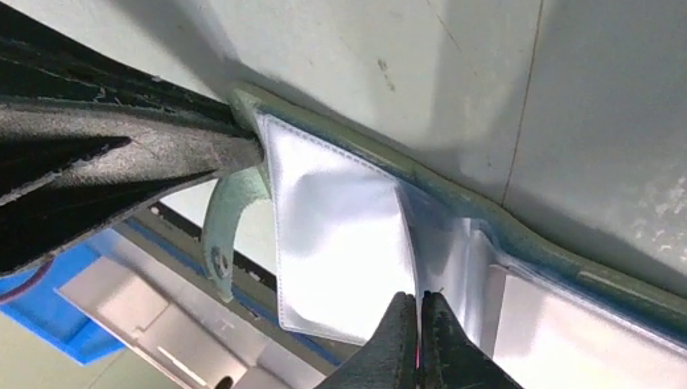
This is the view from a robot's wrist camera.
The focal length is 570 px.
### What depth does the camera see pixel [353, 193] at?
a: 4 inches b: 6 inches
b: 6 inches

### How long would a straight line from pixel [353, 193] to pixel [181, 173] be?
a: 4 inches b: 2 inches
b: 2 inches

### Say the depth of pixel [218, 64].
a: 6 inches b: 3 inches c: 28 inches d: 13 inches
a: 6 inches

